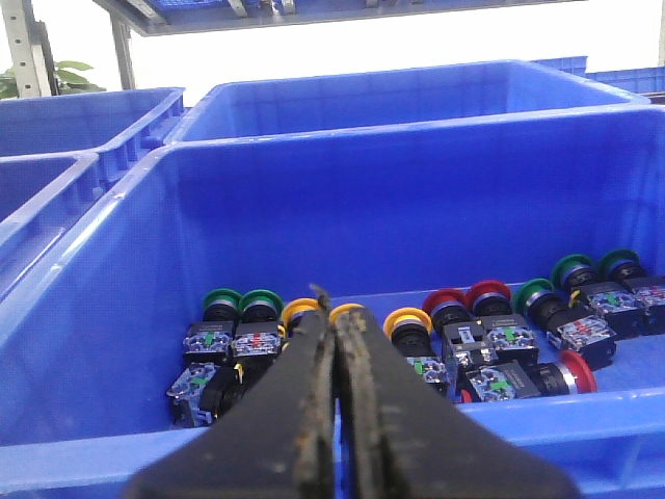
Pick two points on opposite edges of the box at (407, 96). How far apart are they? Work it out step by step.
Actual span ≈ 43.0 cm
Endpoints: (188, 112), (597, 83)
Span in pixels = √((597 − 188)² + (112 − 83)²) = 410 px
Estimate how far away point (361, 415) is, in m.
0.080
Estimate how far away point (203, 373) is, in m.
0.356
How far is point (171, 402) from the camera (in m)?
0.346
